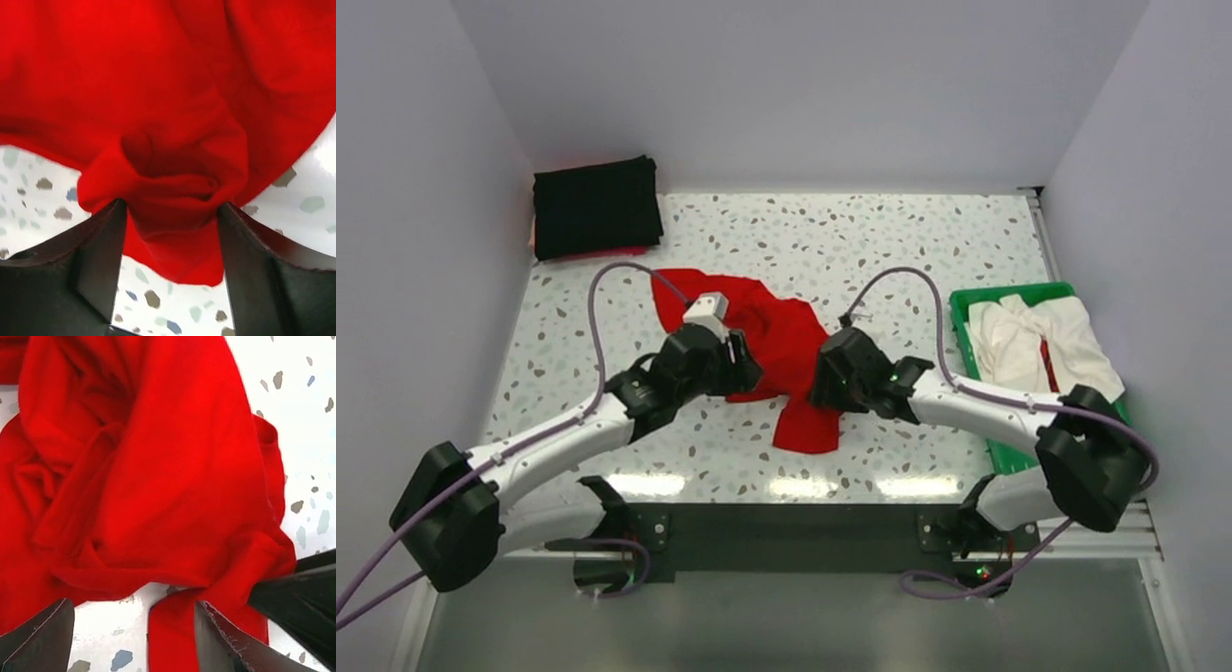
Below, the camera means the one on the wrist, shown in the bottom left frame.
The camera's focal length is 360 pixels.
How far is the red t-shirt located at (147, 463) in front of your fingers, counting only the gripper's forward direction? Moving straight along its axis, the tool tip reaches the level of the red t-shirt located at (147, 463) after 7.7 cm.
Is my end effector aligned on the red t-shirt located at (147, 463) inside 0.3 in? no
